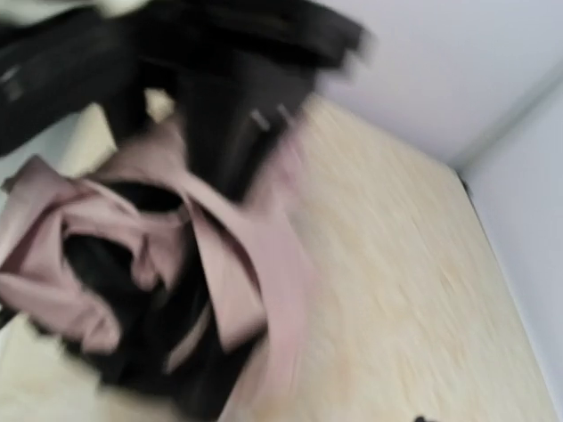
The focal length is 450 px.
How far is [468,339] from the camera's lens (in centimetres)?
56.5

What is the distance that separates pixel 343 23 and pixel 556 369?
71.3cm

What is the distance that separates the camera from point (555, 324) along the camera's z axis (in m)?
0.669

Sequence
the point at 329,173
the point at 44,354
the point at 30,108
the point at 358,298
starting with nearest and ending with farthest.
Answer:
the point at 30,108
the point at 44,354
the point at 358,298
the point at 329,173

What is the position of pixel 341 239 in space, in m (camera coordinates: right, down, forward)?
(0.073, 0.034, 0.547)

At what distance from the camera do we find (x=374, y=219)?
24.35 inches

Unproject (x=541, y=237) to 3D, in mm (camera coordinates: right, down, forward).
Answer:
(466, 47, 750)

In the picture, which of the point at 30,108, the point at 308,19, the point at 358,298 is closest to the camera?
the point at 30,108

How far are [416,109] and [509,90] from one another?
0.200 meters

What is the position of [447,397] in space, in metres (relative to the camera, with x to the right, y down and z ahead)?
(0.187, 0.209, 0.472)

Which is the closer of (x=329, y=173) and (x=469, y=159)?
(x=329, y=173)

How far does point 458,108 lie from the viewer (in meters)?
0.871

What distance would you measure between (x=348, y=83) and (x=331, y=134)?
0.525ft

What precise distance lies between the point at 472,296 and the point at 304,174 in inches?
12.36

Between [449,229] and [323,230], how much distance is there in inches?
12.14

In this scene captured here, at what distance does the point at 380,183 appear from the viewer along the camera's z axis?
696mm

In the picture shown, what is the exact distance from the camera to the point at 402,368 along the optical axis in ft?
1.516

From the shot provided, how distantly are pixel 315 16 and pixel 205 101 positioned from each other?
0.147ft

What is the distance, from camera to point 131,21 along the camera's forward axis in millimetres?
142

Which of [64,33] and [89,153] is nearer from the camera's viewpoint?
[64,33]

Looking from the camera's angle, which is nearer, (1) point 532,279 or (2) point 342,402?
(2) point 342,402

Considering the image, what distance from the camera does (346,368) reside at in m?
0.420

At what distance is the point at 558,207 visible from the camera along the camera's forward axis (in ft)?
2.418
